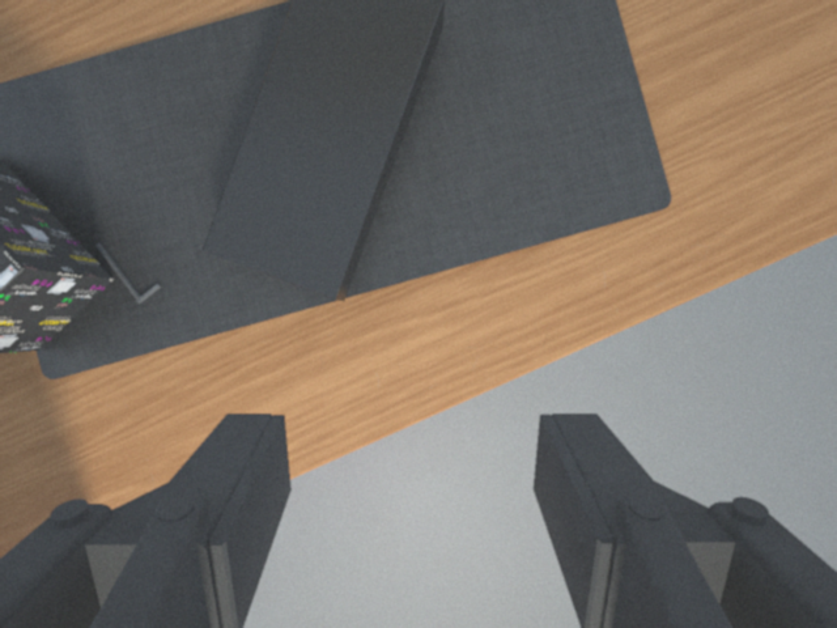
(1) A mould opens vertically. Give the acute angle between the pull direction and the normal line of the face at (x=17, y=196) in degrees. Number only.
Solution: 90
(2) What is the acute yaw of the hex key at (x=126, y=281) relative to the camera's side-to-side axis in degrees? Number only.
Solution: 52
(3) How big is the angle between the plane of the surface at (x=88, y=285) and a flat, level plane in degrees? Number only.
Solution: 90
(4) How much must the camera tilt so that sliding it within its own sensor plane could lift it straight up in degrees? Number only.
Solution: 89
